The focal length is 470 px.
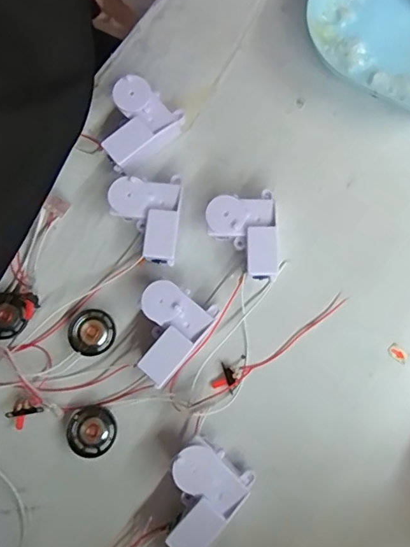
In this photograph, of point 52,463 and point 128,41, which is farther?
point 128,41

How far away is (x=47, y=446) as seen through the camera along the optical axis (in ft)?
0.92

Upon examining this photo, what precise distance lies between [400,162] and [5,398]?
27.4cm

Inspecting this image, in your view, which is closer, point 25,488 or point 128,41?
point 25,488

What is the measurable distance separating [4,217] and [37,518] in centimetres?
16.6

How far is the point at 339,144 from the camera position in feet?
0.95

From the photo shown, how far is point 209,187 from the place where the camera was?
0.29m

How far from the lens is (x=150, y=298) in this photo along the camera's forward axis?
0.857 ft

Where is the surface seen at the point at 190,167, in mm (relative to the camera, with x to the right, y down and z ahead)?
(-9, -68, 295)

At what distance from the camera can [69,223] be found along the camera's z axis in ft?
0.97

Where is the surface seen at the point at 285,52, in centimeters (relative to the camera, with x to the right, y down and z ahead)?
(5.4, -14.8, 29.8)

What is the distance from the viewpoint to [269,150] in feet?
0.96

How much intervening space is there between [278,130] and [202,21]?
93 mm

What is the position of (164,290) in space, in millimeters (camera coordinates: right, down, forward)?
(-21, 9, 261)

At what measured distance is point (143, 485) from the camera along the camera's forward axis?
274 millimetres

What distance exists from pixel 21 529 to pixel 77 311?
0.383 ft

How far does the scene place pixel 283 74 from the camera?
0.975 feet

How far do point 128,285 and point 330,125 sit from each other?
0.16m

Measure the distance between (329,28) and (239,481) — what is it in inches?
11.02

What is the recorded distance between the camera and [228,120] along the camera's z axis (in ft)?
0.97

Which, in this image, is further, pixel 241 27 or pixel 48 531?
pixel 241 27
